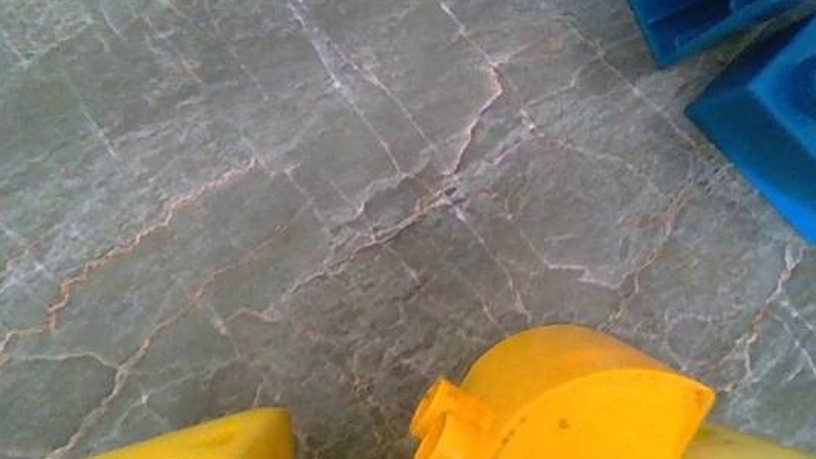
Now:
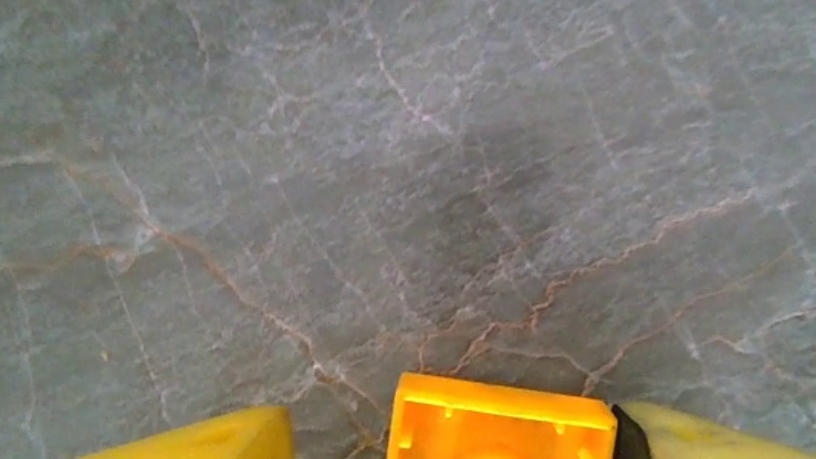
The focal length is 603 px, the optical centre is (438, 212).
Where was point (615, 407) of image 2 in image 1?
on the gripper
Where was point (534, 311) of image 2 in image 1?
[52, 313]
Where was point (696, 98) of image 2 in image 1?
[185, 75]
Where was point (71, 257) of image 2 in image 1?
out of view
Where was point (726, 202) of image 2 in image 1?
[231, 173]
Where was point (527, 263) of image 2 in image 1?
[38, 265]
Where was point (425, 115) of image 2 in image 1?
out of view
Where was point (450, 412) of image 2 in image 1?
moved
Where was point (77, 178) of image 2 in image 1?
out of view
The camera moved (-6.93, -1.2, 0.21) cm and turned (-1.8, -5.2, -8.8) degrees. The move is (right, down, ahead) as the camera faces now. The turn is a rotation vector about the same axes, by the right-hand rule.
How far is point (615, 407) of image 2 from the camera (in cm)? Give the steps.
In image 1: it moves with the camera, so can't triangulate
Estimated depth ≈ 9.2 cm
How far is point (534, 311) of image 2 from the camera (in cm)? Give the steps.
In image 1: (52, 313)
Lens distortion: small
With the camera's turn undone = (52, 313) rotated by (1.8, 5.2, 8.8) degrees = (117, 236)
Shift in x = 117 - 534 = -417 px
Pixels from centre = 117 - 438 = -321 px
Depth = (focal length × move right - pixels from centre × move ahead) / shift = (603 × (-6.93) - (-321) × 0.21) / (-417) = (-4178.79 - (-67.41)) / (-417) = -4111.38 / (-417) = 9.9 cm
